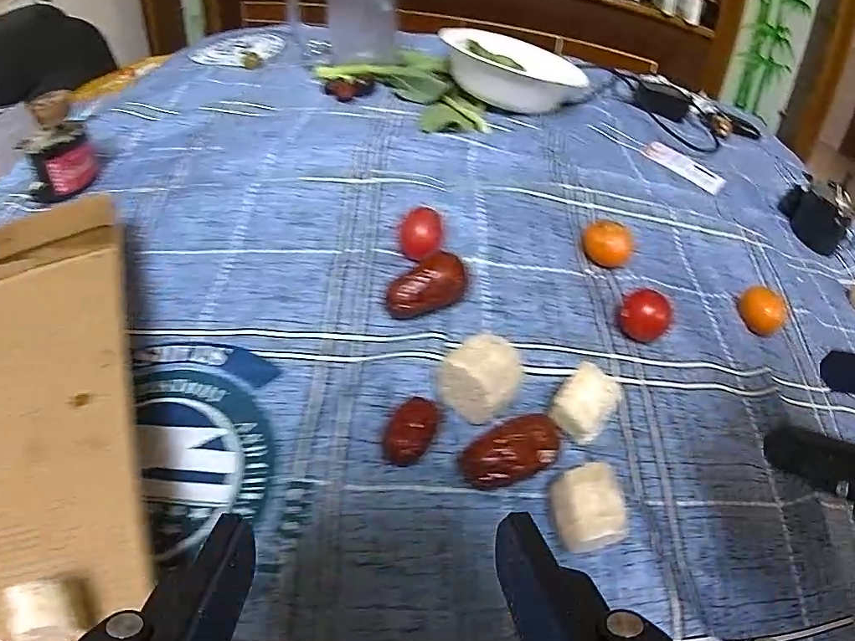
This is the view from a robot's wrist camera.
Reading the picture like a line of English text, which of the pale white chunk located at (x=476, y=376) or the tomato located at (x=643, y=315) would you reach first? The pale white chunk
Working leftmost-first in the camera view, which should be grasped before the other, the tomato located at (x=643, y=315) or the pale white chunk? The pale white chunk
